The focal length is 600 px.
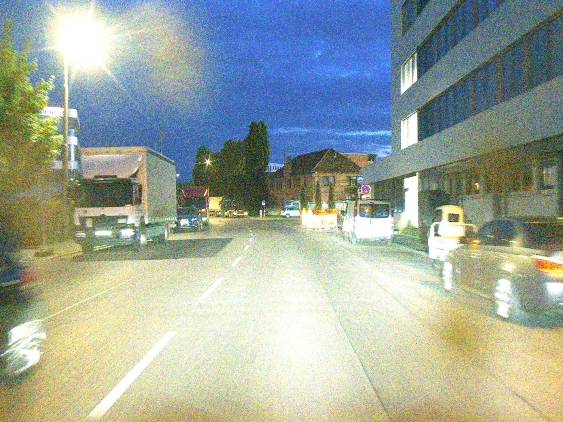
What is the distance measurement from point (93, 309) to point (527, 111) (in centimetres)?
1535

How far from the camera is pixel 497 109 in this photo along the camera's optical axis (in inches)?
873

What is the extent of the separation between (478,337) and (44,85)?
25.4 m

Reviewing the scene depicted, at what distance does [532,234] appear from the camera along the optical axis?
326 inches

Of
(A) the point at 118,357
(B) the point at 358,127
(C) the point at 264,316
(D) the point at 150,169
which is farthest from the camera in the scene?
(B) the point at 358,127

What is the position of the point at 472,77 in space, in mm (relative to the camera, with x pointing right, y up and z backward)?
(8114, 5387, -25339)

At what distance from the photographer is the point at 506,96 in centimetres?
2192

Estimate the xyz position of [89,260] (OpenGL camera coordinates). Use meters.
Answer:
(-6.50, -1.60, -20.77)

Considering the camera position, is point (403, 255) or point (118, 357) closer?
point (118, 357)

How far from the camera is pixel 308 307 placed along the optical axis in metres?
9.69

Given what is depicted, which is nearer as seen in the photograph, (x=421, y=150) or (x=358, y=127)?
(x=421, y=150)

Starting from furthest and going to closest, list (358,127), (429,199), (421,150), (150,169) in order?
(358,127)
(421,150)
(429,199)
(150,169)

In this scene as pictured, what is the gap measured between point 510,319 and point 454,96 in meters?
21.6

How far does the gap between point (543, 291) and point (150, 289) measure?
24.8 feet

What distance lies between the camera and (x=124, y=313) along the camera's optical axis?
9.51 m

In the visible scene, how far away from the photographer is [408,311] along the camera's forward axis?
30.7 ft

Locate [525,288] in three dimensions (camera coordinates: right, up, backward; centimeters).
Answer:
(321, -97, -788)

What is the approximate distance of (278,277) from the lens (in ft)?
45.7

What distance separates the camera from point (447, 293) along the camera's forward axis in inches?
453

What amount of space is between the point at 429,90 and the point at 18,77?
2004 cm

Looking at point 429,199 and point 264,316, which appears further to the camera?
point 429,199

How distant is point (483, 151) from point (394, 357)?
1905cm

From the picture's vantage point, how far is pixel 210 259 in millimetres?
19465
